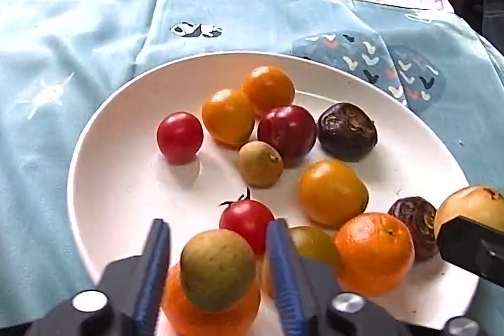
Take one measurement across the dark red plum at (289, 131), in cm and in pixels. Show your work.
Actual size ≈ 3.7 cm
Endpoints: (269, 112), (309, 151)
Apparent size = √((309 − 269)² + (151 − 112)²) = 56 px
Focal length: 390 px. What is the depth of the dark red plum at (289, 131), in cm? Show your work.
Depth = focal length × actual size ÷ apparent size = 390 × 3.7 ÷ 56 = 25.8 cm
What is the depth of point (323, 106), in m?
0.305
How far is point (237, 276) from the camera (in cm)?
12.2
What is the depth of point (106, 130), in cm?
23.5
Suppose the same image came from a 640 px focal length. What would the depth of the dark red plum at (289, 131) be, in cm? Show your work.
Depth = focal length × actual size ÷ apparent size = 640 × 3.7 ÷ 56 = 42.3 cm
